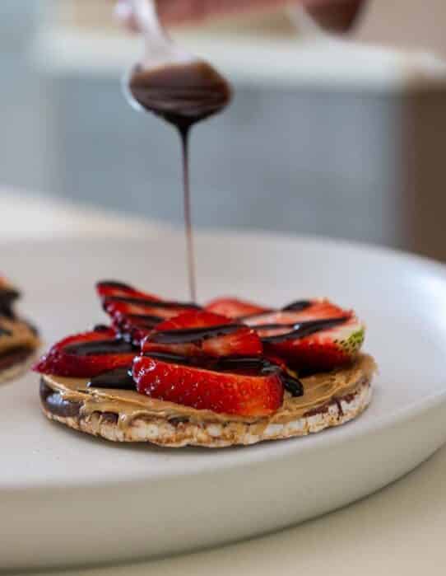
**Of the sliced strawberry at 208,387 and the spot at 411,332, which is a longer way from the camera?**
the spot at 411,332

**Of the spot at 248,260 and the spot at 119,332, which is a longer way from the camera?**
the spot at 248,260

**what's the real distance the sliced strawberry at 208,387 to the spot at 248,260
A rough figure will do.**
0.18 m

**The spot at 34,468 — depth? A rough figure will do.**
0.40 m

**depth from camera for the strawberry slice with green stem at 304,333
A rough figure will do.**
0.43 m

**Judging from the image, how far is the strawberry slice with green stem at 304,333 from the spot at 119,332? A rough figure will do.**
0.06 m

